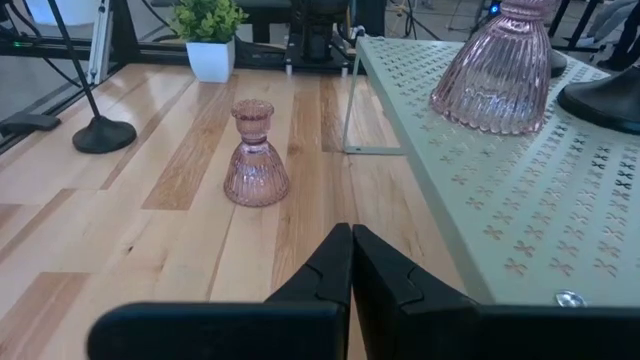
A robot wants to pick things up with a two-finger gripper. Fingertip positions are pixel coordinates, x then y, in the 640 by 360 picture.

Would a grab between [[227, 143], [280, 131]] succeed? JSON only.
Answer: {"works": true}

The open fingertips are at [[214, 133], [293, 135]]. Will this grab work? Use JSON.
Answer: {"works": true}

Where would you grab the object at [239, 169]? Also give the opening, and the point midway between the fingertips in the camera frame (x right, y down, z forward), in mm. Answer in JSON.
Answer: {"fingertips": [[221, 142], [285, 139]], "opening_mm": 58, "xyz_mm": [-62, -39, 304]}

